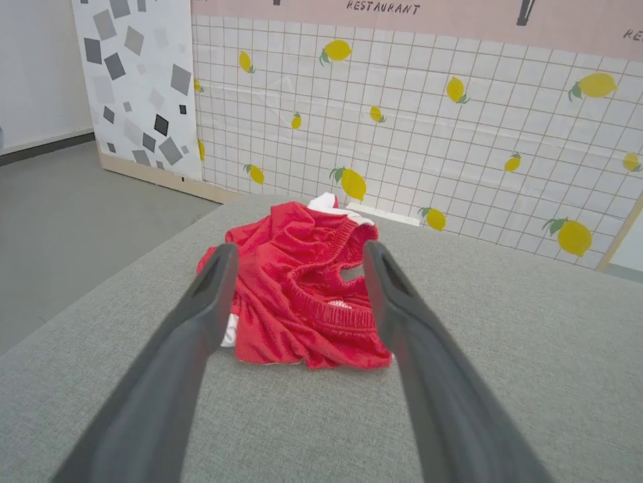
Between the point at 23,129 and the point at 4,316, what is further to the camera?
the point at 23,129

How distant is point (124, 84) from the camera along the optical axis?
3.564ft

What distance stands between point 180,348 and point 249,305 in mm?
197

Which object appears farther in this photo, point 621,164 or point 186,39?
point 186,39

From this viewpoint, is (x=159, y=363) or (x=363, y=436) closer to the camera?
(x=159, y=363)

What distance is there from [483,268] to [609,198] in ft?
2.168

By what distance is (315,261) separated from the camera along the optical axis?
0.314 metres

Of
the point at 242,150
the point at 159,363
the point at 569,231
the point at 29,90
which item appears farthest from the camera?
the point at 29,90

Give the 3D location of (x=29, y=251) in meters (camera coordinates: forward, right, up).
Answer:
(0.886, -0.884, -0.033)

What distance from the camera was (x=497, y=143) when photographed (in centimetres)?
83.7

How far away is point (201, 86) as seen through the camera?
3.284 feet

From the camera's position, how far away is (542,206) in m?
0.873

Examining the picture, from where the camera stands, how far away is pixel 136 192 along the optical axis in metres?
1.259

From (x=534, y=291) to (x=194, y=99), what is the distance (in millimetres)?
1062

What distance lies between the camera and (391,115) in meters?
0.879

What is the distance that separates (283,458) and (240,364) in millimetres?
73

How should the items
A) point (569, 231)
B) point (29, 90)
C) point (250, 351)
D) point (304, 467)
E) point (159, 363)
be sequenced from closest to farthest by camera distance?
point (159, 363) < point (304, 467) < point (250, 351) < point (569, 231) < point (29, 90)

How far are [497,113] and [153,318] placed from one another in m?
0.863

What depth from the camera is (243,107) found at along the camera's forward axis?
3.254ft

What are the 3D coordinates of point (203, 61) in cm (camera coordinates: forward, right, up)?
(95.8, -36.8, 56.3)

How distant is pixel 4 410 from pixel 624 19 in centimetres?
110.7

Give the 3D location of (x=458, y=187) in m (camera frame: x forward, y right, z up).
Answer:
(0.917, 0.367, 0.148)

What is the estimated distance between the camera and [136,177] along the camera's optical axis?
1338mm
